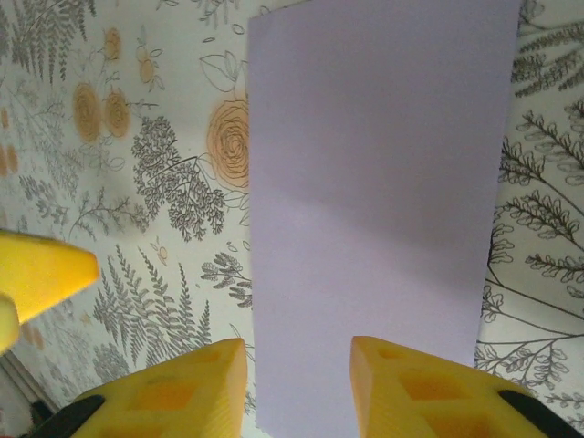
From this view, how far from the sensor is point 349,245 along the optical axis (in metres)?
0.134

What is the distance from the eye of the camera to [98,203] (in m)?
0.254

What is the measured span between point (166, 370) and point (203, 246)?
0.118m

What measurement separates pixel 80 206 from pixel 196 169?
14.8 centimetres

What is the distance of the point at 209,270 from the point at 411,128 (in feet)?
0.409

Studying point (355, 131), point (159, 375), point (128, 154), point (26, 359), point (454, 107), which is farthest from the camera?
point (26, 359)

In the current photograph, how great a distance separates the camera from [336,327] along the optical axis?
0.144 metres

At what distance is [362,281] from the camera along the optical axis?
0.133 meters

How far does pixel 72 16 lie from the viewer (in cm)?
23.2

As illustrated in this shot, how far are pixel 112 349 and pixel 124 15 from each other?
24.0 centimetres

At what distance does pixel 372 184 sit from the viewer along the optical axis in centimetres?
12.4

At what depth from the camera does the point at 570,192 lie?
0.091 metres

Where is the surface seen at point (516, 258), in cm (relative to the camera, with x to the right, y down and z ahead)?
(6.3, 1.1, 10.1)

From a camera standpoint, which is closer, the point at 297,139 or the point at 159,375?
the point at 159,375

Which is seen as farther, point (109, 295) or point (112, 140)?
point (109, 295)

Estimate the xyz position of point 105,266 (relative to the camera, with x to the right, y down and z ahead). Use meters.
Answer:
(-0.142, 0.036, 0.265)

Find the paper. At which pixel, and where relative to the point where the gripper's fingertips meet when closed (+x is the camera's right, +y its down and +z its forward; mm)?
(374, 201), offset (27, -42, 32)

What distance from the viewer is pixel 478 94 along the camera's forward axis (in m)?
0.100
